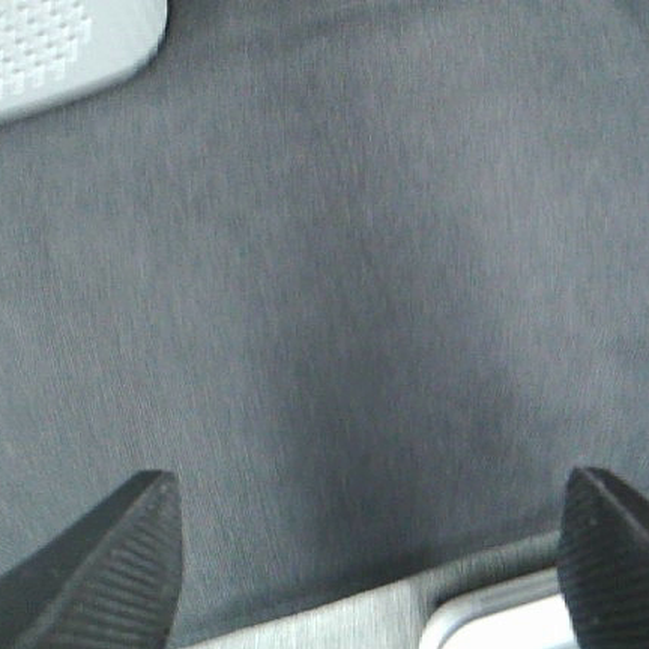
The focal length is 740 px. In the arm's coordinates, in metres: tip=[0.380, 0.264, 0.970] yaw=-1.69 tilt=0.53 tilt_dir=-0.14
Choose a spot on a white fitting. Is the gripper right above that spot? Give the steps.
White fitting: pixel (531, 643)
Where the gripper would land: (353, 478)
Offset right in the image ≈ 0.078 m
Offset up in the image ≈ -0.068 m
Image right, in the arm's axes = (cos(yaw), sin(yaw)) = (cos(-1.69), sin(-1.69)) = (-0.119, -0.993)
Image up, in the arm's axes = (-sin(yaw), cos(yaw)) = (0.993, -0.119)
Move = offset right * image right + offset up * image up = 0.078 * (-0.119, -0.993) + (-0.068) * (0.993, -0.119) = (-0.077, -0.069) m
New position = tip + move = (0.380, 0.264) + (-0.077, -0.069) = (0.303, 0.195) m
Distance to move = sqrt((-0.077)^2 + (-0.069)^2) = 0.103 m
Lined up (within 0.02 m)? 0.103 >= 0.02, so no
